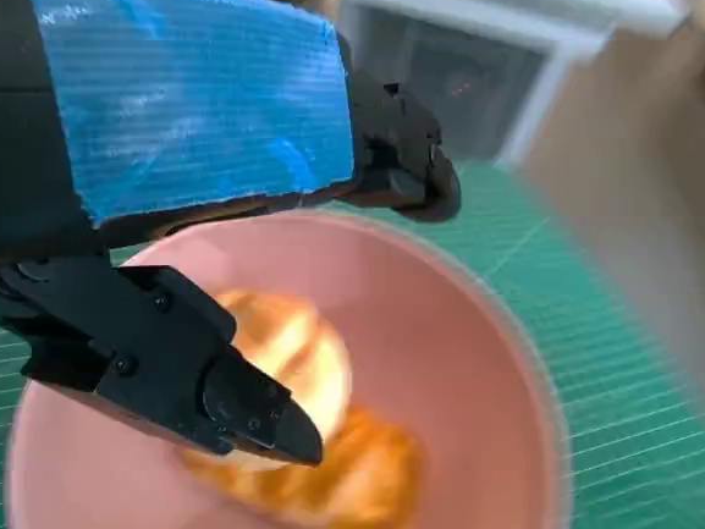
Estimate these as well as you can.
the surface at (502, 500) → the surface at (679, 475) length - 16.8 centimetres
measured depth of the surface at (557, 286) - 37.6 centimetres
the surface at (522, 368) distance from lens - 20.9 centimetres
